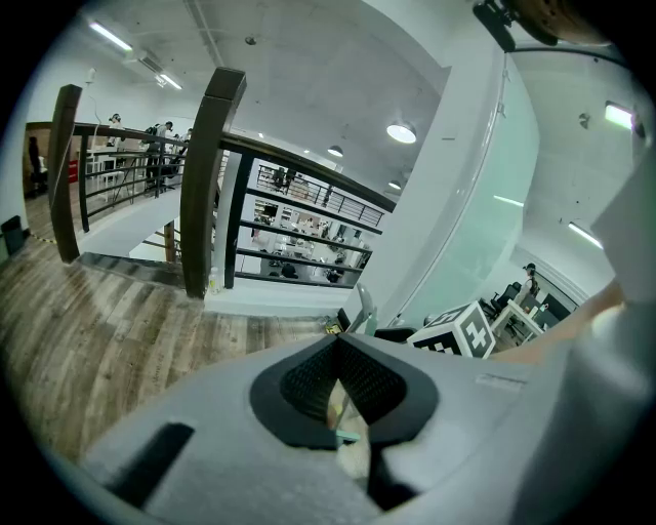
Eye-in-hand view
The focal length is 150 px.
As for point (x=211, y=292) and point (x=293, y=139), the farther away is point (x=293, y=139).
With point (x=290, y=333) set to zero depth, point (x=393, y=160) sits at 3.69 m.
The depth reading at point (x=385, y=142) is 3.87 m.
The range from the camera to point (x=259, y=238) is 5.35 m.
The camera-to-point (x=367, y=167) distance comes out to 5.19 m.
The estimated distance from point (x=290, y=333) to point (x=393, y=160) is 5.89 m.
